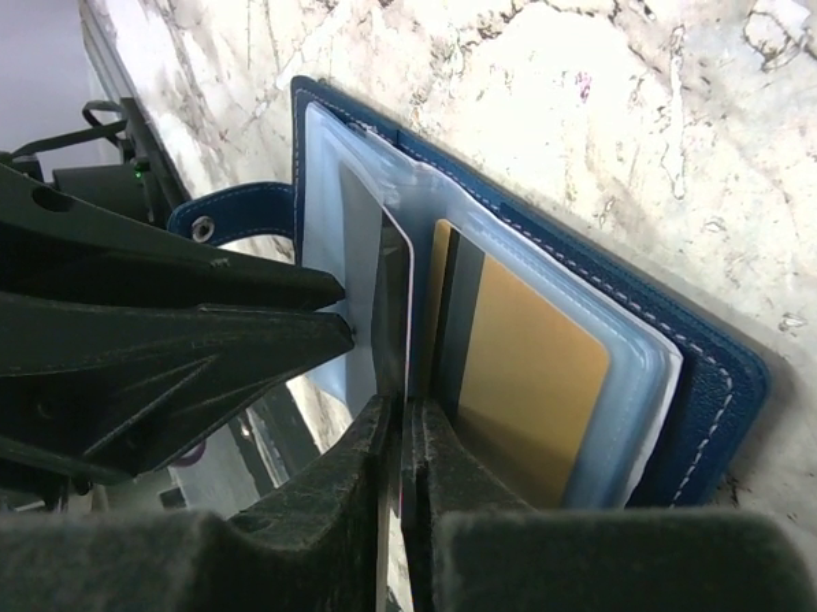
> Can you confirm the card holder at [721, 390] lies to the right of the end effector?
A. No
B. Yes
B. Yes
